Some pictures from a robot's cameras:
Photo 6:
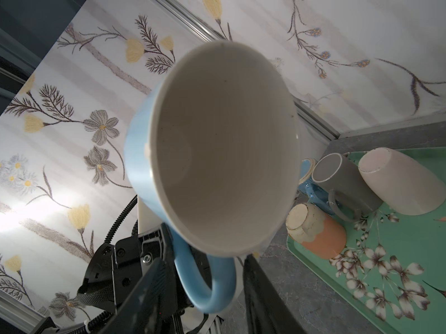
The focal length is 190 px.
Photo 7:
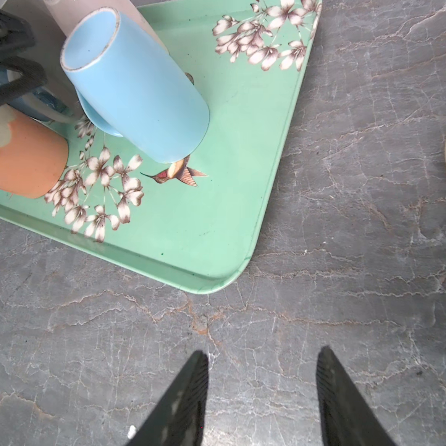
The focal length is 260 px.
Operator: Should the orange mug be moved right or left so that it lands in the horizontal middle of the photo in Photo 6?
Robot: Left.
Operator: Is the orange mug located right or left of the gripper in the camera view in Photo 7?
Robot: Left.
